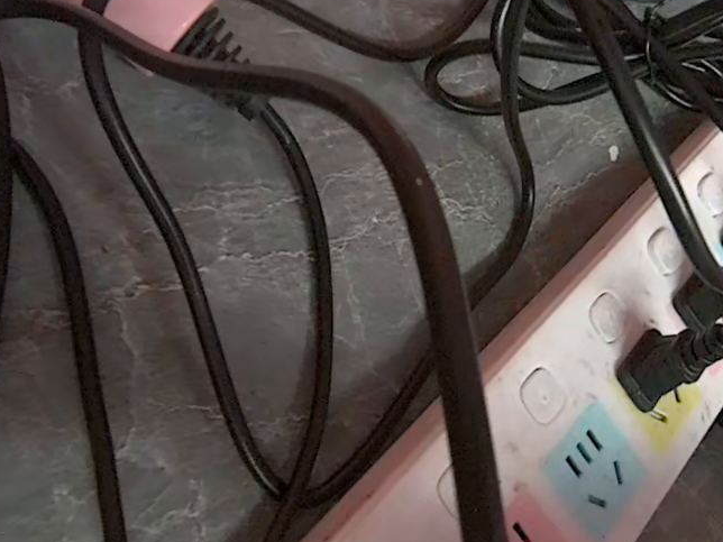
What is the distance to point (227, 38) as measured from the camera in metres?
0.245

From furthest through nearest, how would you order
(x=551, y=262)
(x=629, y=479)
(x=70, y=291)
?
(x=551, y=262) → (x=629, y=479) → (x=70, y=291)

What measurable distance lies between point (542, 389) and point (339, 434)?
0.222 ft

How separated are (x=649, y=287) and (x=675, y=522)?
0.094 metres

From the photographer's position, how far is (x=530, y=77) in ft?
1.032

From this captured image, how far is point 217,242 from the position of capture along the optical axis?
24.8 cm

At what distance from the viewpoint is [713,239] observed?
0.294 meters

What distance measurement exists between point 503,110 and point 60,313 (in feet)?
0.527

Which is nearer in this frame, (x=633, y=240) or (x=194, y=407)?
(x=194, y=407)

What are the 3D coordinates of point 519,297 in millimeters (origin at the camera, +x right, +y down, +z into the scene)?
(62, 10, 285)

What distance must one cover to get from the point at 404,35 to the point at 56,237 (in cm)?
14.2

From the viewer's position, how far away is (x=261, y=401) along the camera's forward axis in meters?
0.241

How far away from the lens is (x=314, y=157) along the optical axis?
26.8cm

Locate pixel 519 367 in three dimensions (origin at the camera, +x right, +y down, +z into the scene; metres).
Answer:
(0.053, 0.030, 0.243)

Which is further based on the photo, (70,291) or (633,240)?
(633,240)

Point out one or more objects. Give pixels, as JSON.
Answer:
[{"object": "thin black cord", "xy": [454, 331]}]

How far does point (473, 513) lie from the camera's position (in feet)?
0.281

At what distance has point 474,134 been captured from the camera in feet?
0.976
